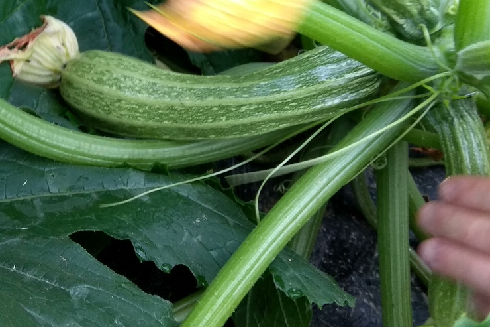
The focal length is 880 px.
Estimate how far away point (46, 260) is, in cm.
40.1
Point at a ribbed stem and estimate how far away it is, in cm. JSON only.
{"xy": [287, 223], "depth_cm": 43.5}
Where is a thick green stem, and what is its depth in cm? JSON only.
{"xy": [51, 133], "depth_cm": 47.7}
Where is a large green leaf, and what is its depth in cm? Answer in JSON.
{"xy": [26, 249], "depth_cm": 40.4}
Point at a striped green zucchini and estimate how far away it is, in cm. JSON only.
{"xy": [213, 95], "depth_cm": 49.4}
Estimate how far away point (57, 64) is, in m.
0.530
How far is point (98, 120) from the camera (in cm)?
52.5
